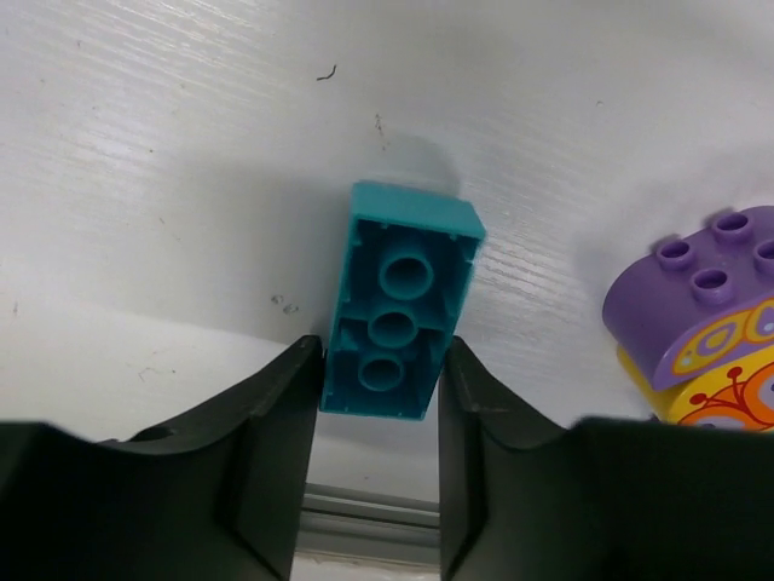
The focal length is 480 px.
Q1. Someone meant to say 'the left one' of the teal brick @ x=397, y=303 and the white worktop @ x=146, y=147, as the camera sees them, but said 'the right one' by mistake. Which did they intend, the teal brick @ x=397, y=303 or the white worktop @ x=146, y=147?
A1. the white worktop

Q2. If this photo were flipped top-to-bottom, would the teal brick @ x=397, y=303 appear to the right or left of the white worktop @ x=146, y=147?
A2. right

